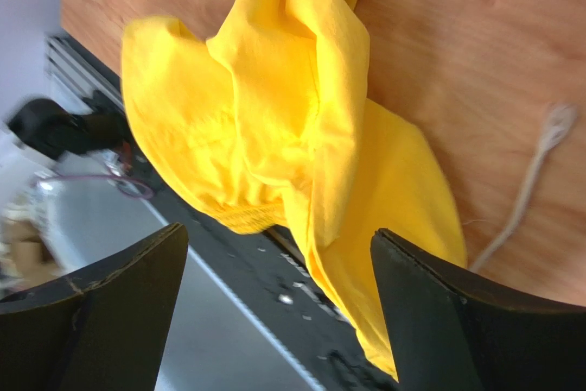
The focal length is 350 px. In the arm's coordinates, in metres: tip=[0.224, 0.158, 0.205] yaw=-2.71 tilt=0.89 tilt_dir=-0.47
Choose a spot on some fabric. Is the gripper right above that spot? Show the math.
Fabric: at (268, 142)
Where the gripper would land: (417, 172)
Error right in the image ≈ -0.069 m
Error up in the image ≈ 0.031 m
Image right, in the arm's axes = (cos(yaw), sin(yaw)) = (cos(-2.71), sin(-2.71)) = (-0.908, -0.418)
Image up, in the arm's axes = (-sin(yaw), cos(yaw)) = (0.418, -0.908)
Move = error right · image right + error up · image up = -0.069 · (-0.908, -0.418) + 0.031 · (0.418, -0.908) = (0.076, 0.001) m
New position = tip + move = (0.224, 0.158) + (0.076, 0.001) = (0.300, 0.159) m
Length of the move = √(0.076² + 0.001²) = 0.076 m
Lined up (within 0.02 m)? 0.076 ≥ 0.02, so no
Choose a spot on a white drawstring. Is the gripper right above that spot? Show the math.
White drawstring: at (562, 114)
Where the gripper would land: (417, 172)
Error right in the image ≈ 0.092 m
Error up in the image ≈ 0.048 m
Image right, in the arm's axes = (cos(yaw), sin(yaw)) = (cos(-2.71), sin(-2.71)) = (-0.908, -0.418)
Image up, in the arm's axes = (-sin(yaw), cos(yaw)) = (0.418, -0.908)
Move = error right · image right + error up · image up = 0.092 · (-0.908, -0.418) + 0.048 · (0.418, -0.908) = (-0.063, -0.082) m
New position = tip + move = (0.224, 0.158) + (-0.063, -0.082) = (0.161, 0.076) m
Length of the move = √((-0.063)² + (-0.082)²) = 0.103 m
Lined up (within 0.02 m)? 0.103 ≥ 0.02, so no
